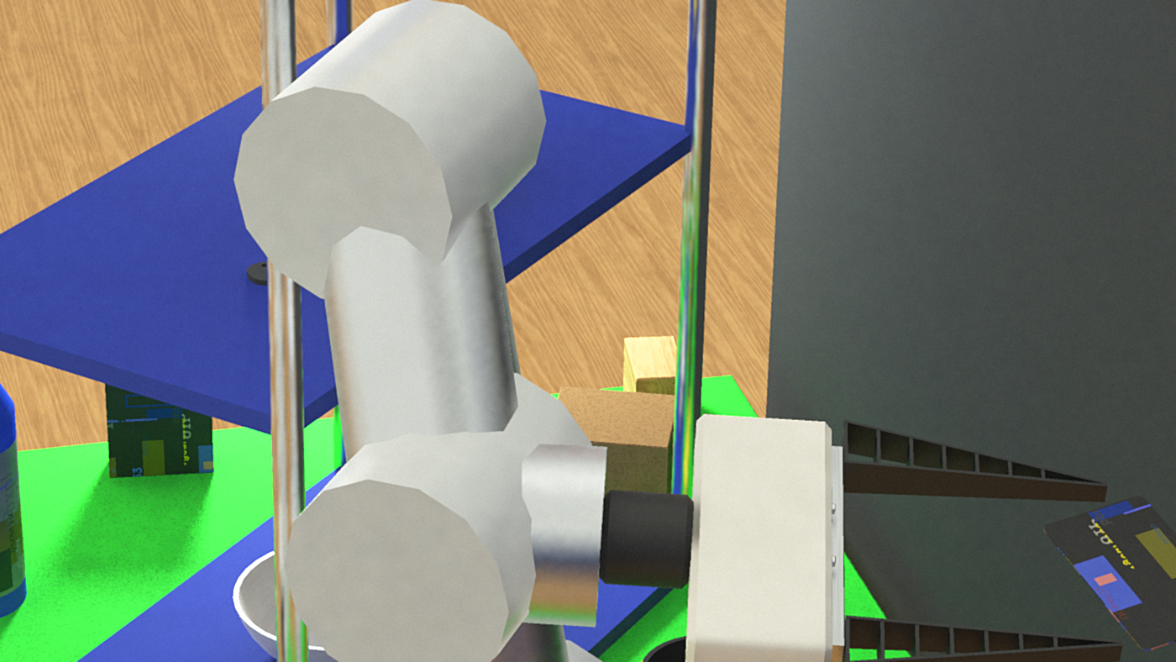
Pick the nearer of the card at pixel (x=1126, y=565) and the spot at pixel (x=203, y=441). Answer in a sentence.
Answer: For the card at pixel (x=1126, y=565) versus the spot at pixel (x=203, y=441), closer to the camera is the card at pixel (x=1126, y=565).
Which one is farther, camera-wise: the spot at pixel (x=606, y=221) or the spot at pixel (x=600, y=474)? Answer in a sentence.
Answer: Of the spot at pixel (x=606, y=221) and the spot at pixel (x=600, y=474), the one sitting further away is the spot at pixel (x=606, y=221).
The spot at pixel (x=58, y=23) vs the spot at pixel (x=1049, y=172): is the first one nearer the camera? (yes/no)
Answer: no
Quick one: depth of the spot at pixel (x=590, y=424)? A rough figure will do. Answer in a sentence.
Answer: The range from the camera to the spot at pixel (x=590, y=424) is 2.3 m.
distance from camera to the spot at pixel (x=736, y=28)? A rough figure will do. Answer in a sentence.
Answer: The spot at pixel (x=736, y=28) has a depth from the camera of 5.4 m.
